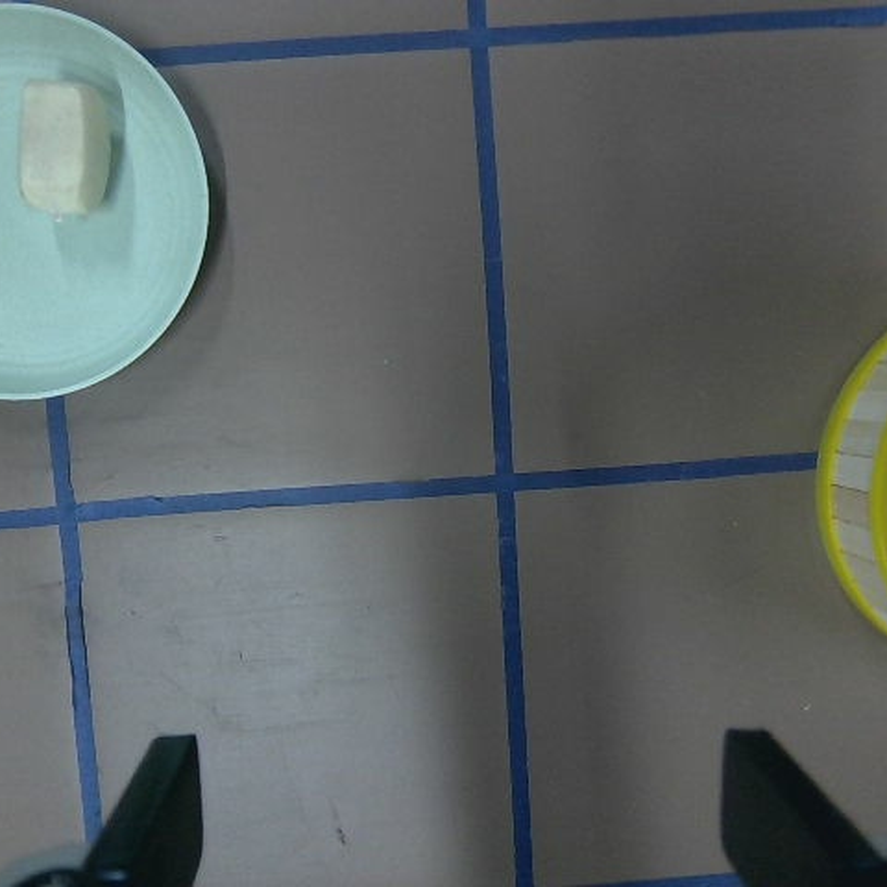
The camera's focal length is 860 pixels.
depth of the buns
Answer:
42.9 cm
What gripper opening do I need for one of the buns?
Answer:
4.2 cm
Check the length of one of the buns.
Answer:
6.3 cm
